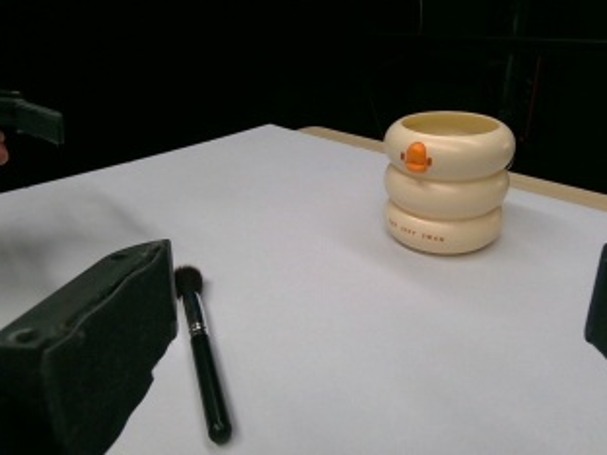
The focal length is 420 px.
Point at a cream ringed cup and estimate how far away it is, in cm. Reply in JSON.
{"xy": [450, 174], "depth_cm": 31.1}
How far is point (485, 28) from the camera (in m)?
1.25
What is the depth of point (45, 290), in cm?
32.8
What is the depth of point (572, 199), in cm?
48.0
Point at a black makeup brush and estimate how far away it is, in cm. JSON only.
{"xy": [199, 347], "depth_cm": 25.2}
